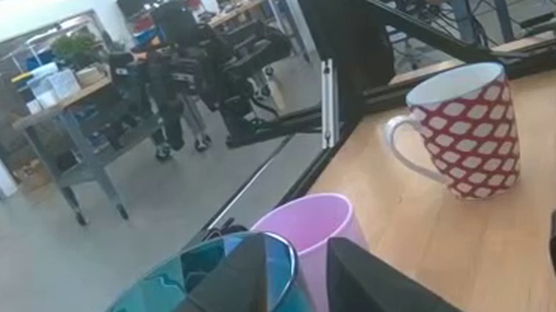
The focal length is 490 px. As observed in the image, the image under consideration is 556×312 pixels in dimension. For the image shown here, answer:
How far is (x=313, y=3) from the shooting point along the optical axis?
780 mm

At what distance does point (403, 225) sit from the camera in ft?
1.543

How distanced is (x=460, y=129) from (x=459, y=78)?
0.207 ft

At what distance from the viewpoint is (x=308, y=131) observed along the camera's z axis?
90.4cm

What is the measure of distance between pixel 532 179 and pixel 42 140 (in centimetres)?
412.9

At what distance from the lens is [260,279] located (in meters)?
0.083

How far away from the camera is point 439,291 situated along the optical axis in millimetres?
365

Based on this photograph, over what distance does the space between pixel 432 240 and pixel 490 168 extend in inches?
3.53

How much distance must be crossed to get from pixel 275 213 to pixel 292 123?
1.819 feet

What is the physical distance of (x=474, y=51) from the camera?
0.722 m

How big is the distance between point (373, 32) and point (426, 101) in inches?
16.30

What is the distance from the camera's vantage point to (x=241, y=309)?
2.72 inches

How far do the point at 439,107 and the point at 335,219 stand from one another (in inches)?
5.71

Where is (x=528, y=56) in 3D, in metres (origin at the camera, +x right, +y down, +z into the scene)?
(0.340, -0.135, 0.690)

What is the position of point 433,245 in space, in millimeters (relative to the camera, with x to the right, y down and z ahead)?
(133, 77, 423)

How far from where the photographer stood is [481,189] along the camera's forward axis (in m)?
0.464

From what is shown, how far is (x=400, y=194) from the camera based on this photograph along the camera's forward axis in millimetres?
530

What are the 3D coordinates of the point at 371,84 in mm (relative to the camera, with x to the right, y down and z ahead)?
(159, -121, 853)
